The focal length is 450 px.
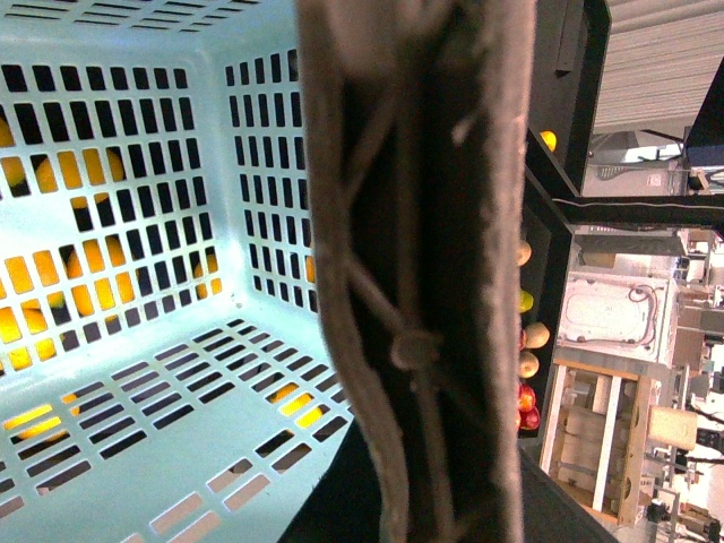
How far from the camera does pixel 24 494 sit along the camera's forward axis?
0.22 m

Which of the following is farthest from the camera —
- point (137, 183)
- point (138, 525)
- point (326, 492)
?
point (137, 183)

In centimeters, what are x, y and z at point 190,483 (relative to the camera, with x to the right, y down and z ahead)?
(-8.9, 10.7, 23.4)

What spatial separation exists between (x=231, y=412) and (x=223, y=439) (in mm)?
21

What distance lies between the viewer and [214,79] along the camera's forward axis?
306 millimetres

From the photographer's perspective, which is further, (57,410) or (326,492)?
(57,410)

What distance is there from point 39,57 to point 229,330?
207mm

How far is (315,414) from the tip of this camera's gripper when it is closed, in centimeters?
26.2

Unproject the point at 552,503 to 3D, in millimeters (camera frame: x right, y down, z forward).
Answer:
(26, 31, 61)

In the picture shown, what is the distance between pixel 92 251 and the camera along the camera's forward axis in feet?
0.95

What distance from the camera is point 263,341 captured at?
1.109 ft

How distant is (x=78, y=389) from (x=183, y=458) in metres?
0.10

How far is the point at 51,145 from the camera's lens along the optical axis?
0.26 m

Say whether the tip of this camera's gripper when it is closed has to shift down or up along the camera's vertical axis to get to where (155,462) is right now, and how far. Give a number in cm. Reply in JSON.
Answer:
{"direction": "down", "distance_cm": 8.2}

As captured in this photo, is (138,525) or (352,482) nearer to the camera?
(352,482)

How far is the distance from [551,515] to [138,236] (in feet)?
1.03

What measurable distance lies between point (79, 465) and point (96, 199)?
0.509ft

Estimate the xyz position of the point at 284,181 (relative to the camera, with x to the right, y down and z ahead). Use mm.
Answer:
(-52, -65, 304)

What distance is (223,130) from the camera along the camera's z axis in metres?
0.32

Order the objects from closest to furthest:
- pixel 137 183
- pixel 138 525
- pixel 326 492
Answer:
pixel 326 492 → pixel 138 525 → pixel 137 183

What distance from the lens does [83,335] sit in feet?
0.93

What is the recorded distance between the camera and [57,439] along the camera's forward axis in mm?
287

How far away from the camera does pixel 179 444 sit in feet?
0.84

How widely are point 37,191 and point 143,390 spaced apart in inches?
5.32

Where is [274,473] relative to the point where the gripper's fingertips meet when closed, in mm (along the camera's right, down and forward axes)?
(-57, 86, 139)

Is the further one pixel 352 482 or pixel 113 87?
pixel 113 87

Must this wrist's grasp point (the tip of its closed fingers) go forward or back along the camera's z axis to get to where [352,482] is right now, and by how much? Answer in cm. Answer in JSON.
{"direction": "back", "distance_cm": 3.8}
